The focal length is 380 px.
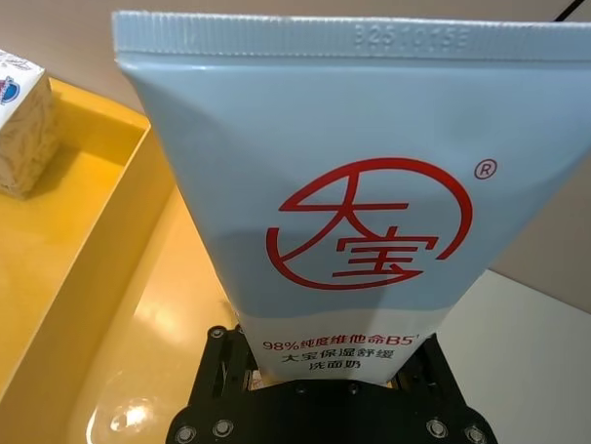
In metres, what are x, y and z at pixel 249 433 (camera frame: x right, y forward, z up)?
(-0.013, 0.109, -0.061)

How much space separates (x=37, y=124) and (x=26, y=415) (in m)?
0.20

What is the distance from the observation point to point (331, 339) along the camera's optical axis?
4.00 inches

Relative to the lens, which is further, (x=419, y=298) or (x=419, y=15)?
(x=419, y=15)

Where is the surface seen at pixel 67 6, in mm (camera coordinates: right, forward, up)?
(-177, 296, 168)

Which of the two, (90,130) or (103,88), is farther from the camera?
(103,88)

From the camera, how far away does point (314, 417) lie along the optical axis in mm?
112

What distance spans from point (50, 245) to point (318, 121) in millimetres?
332

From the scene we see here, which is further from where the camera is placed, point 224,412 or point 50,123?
point 50,123

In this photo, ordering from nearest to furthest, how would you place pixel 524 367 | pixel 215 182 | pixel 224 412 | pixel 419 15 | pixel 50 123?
pixel 215 182 → pixel 224 412 → pixel 419 15 → pixel 50 123 → pixel 524 367

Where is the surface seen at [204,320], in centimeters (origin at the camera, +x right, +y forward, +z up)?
(-7.8, 32.8, -8.5)

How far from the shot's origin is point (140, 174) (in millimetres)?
260

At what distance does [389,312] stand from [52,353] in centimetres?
20.4

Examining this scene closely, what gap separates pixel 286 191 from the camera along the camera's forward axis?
0.06 meters

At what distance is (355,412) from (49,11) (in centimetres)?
36.8

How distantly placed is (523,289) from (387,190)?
45.3cm

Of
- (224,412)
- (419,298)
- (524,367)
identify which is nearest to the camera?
(419,298)

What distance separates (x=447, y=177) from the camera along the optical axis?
2.37 inches

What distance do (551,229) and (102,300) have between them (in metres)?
0.38

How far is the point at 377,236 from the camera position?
70mm

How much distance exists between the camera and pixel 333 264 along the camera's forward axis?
76 mm

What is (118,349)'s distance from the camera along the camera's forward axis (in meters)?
0.30

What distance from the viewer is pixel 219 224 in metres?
0.07
